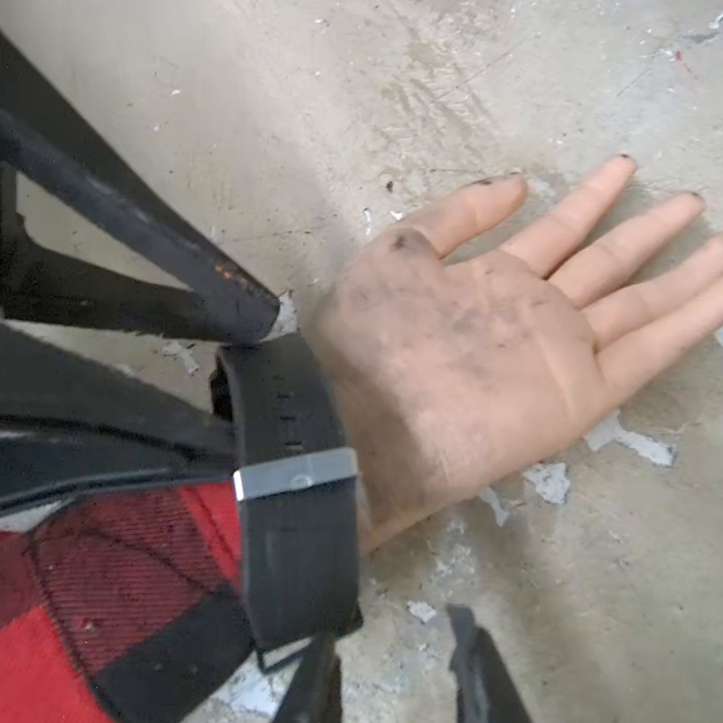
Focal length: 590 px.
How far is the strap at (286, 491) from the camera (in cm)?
10.8
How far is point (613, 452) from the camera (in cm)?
21.3
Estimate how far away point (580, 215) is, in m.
0.220
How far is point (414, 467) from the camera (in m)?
0.160
